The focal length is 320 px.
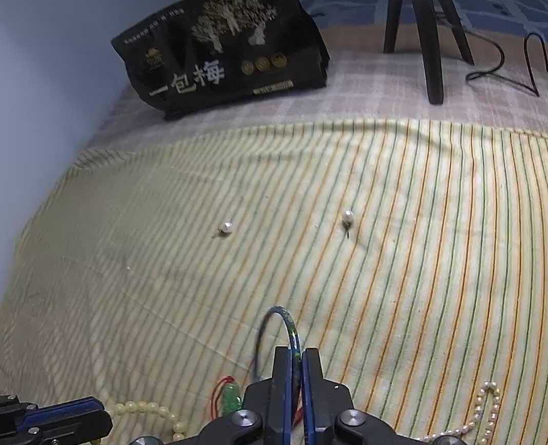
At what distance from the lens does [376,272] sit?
18.8 cm

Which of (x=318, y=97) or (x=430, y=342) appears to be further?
(x=318, y=97)

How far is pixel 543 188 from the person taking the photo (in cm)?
17.4

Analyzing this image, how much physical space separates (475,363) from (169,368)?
198 millimetres

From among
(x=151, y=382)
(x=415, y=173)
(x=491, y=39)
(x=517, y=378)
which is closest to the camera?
(x=517, y=378)

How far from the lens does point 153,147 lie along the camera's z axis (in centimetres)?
37.0

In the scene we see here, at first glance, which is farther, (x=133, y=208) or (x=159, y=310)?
(x=133, y=208)

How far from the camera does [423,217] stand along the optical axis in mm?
199

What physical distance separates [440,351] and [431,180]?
12.3 centimetres

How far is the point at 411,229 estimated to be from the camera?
0.197m

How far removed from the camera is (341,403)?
0.081 metres

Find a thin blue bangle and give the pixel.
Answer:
(275,321)

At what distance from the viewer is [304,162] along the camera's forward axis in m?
0.264

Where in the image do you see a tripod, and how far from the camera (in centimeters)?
(421, 18), 23.5 centimeters

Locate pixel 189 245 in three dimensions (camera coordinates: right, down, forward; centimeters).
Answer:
(-7.0, 1.8, 25.8)

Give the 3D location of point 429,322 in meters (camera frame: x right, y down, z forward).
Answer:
(0.088, 0.054, 0.157)

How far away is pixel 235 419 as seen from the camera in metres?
0.072

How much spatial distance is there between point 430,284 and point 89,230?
13.78 inches

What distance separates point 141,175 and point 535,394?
1.337 feet
